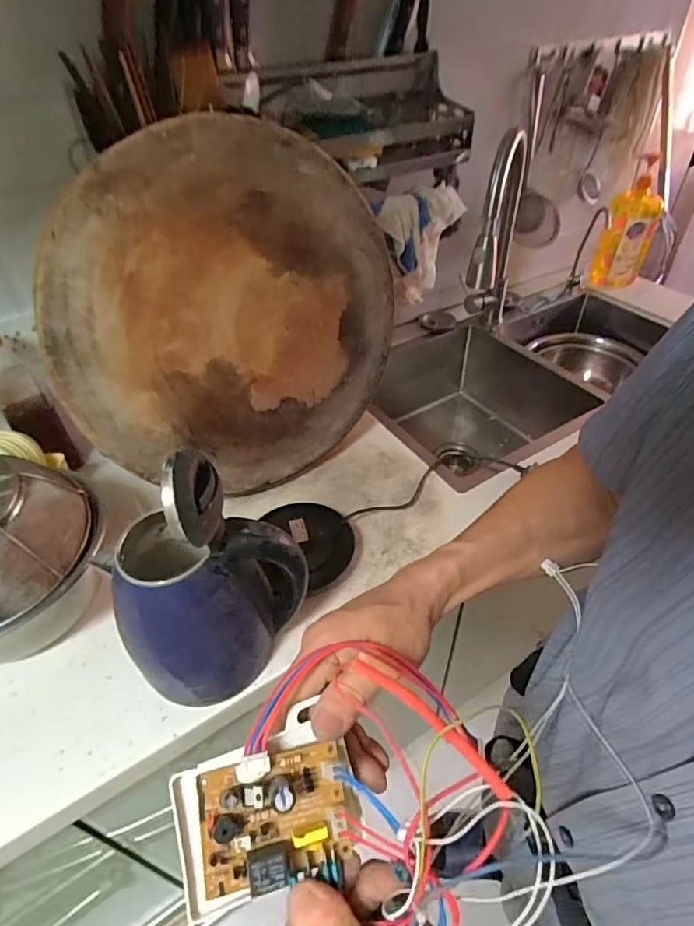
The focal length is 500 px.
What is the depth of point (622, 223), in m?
1.16
